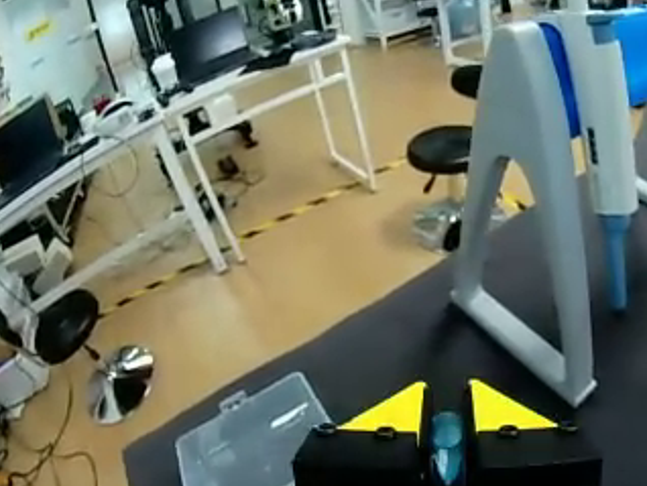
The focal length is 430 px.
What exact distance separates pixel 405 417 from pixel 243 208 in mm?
2260

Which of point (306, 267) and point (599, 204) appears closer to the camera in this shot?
point (599, 204)

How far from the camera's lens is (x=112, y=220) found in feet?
8.96

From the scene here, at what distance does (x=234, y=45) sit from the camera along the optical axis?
6.013 ft

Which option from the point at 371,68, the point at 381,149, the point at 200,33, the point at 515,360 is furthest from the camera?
the point at 371,68

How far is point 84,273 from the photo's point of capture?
6.184 ft

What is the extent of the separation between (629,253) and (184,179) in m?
1.56

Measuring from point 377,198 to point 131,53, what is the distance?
4.40 meters

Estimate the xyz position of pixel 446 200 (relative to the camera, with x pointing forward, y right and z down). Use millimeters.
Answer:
(1756, 514, -180)

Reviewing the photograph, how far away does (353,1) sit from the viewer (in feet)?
14.05

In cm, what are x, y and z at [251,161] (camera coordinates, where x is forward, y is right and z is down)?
(273.7, -47.9, -50.9)

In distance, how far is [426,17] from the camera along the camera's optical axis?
13.187 feet

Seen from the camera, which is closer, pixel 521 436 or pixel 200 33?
pixel 521 436

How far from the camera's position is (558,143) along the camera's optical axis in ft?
0.66

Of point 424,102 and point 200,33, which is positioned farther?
point 424,102

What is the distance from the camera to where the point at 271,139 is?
114.63 inches

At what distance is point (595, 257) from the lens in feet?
1.28

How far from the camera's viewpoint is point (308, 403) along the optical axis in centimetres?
35.2

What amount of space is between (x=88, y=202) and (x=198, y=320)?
83.58 inches

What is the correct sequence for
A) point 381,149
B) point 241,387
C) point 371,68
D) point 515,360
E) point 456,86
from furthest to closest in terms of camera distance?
point 371,68 > point 381,149 > point 456,86 > point 241,387 > point 515,360

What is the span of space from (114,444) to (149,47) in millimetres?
2323

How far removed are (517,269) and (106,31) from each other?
564.3cm

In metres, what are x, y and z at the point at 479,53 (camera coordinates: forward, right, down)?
(3.342, 1.289, -1.670)
